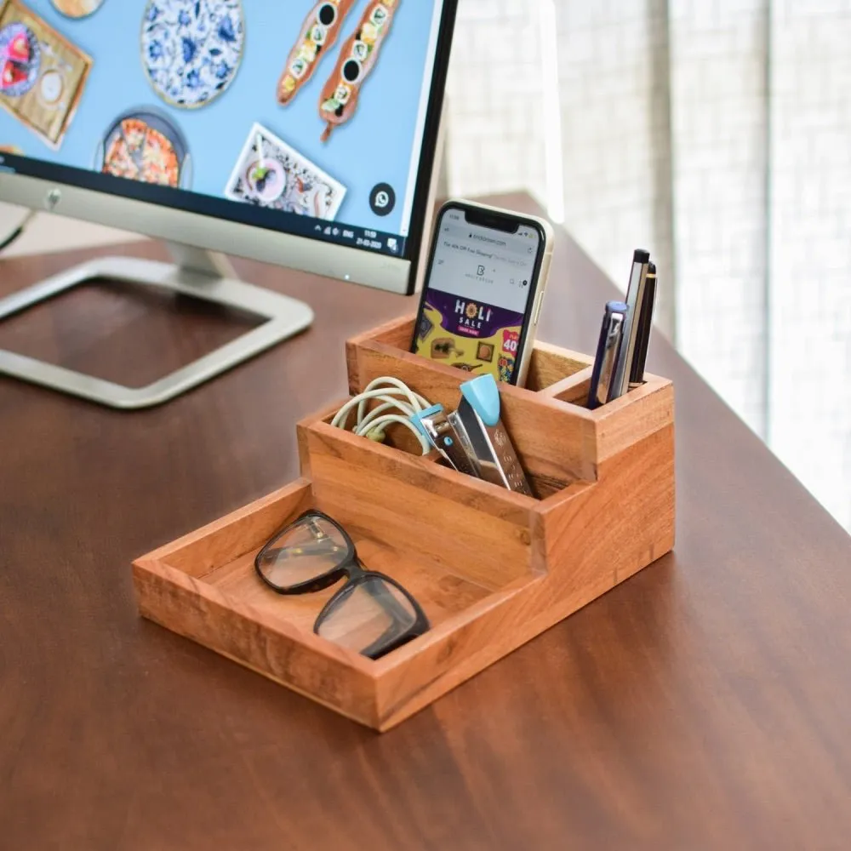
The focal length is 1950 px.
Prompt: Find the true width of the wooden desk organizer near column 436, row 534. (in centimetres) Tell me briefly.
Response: About 22 centimetres across.

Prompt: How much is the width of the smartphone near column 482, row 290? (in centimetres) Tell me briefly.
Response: 8 centimetres wide.

